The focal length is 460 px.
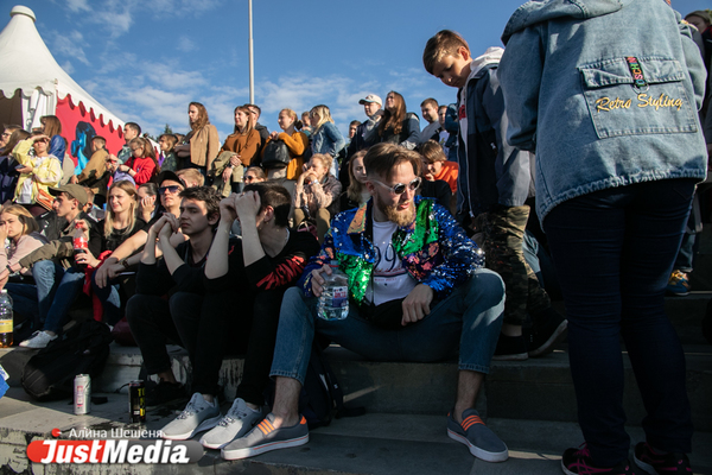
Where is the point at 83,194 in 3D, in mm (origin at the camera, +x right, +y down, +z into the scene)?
(-3250, -517, 5445)

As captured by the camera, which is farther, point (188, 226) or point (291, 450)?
point (188, 226)

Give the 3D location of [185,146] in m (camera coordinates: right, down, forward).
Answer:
(-2.66, -1.42, 7.14)

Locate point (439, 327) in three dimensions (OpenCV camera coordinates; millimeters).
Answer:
(444, 475, 2420)

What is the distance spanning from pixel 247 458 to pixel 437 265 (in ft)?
4.42

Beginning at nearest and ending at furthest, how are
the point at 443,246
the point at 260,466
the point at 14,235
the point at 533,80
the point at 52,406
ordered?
1. the point at 533,80
2. the point at 260,466
3. the point at 443,246
4. the point at 52,406
5. the point at 14,235

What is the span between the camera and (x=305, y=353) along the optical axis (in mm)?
2395

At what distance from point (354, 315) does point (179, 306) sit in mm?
1195

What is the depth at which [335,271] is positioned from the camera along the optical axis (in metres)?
2.58

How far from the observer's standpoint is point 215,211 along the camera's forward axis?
351cm

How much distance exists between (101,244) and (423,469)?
4114mm

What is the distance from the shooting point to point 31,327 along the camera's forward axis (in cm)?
465

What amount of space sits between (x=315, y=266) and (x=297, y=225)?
256 cm

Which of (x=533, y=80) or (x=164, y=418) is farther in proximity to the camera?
(x=164, y=418)

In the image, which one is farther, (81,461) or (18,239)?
(18,239)

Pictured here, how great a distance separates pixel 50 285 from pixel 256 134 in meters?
3.62

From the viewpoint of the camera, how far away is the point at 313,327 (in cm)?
249

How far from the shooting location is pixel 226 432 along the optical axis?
2.26m

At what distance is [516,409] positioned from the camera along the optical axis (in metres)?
2.42

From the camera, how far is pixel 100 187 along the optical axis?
8164 mm

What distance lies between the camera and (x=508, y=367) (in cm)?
243

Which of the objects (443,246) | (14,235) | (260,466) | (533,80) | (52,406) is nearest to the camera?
(533,80)

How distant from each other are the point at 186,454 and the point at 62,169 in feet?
26.0
